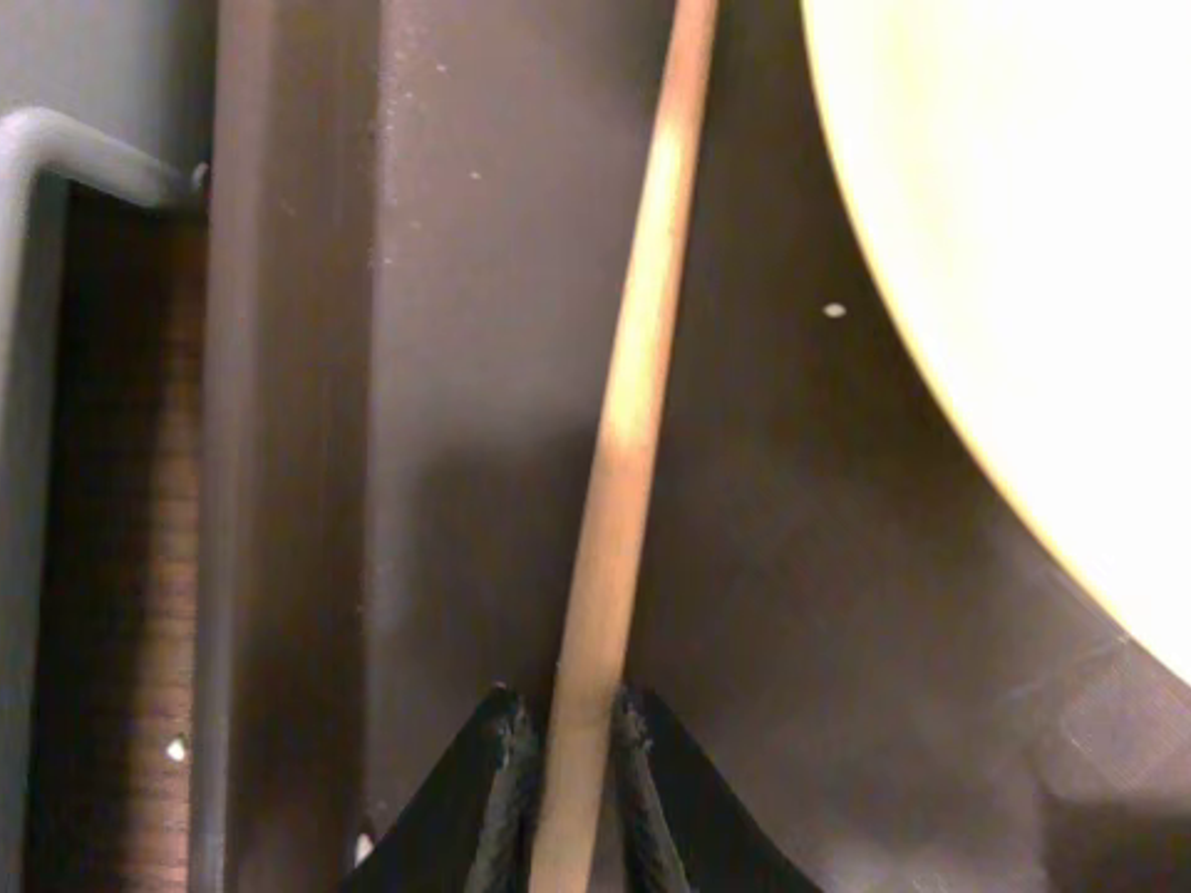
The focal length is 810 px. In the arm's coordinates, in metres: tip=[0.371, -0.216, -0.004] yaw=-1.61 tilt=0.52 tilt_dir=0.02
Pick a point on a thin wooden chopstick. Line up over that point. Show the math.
Thin wooden chopstick: pixel (628, 425)
Going straight down, the gripper lands at: (553, 732)
Offset right in the image ≈ 0.009 m
Offset up in the image ≈ 0.036 m
Image right, in the arm's axes = (cos(yaw), sin(yaw)) = (cos(-1.61), sin(-1.61)) = (-0.039, -0.999)
Image up, in the arm's axes = (-sin(yaw), cos(yaw)) = (0.999, -0.039)
Move = offset right * image right + offset up * image up = 0.009 * (-0.039, -0.999) + 0.036 * (0.999, -0.039) = (0.036, -0.010) m
Target = tip + move = (0.371, -0.216) + (0.036, -0.010) = (0.407, -0.226) m
Distance to move = sqrt(0.036^2 + (-0.010)^2) = 0.037 m
Lined up before the move (within 0.02 m)? 0.037 >= 0.02, so no
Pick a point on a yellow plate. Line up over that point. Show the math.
Yellow plate: pixel (1075, 296)
Going straight down, the gripper lands at: (553, 732)
Offset right in the image ≈ 0.057 m
Offset up in the image ≈ 0.050 m
Image right, in the arm's axes = (cos(yaw), sin(yaw)) = (cos(-1.61), sin(-1.61)) = (-0.039, -0.999)
Image up, in the arm's axes = (-sin(yaw), cos(yaw)) = (0.999, -0.039)
Move = offset right * image right + offset up * image up = 0.057 * (-0.039, -0.999) + 0.050 * (0.999, -0.039) = (0.048, -0.059) m
Target = tip + move = (0.371, -0.216) + (0.048, -0.059) = (0.419, -0.275) m
Distance to move = sqrt(0.048^2 + (-0.059)^2) = 0.076 m
Lined up before the move (within 0.02 m)? 0.076 >= 0.02, so no
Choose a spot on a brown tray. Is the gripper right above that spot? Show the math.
Brown tray: pixel (298, 373)
Going straight down, the gripper lands at: (553, 732)
Offset right in the image ≈ -0.030 m
Offset up in the image ≈ 0.042 m
Image right, in the arm's axes = (cos(yaw), sin(yaw)) = (cos(-1.61), sin(-1.61)) = (-0.039, -0.999)
Image up, in the arm's axes = (-sin(yaw), cos(yaw)) = (0.999, -0.039)
Move = offset right * image right + offset up * image up = -0.030 * (-0.039, -0.999) + 0.042 * (0.999, -0.039) = (0.043, 0.028) m
Target = tip + move = (0.371, -0.216) + (0.043, 0.028) = (0.414, -0.188) m
Distance to move = sqrt(0.043^2 + 0.028^2) = 0.051 m
Lined up (within 0.02 m)? 0.051 >= 0.02, so no
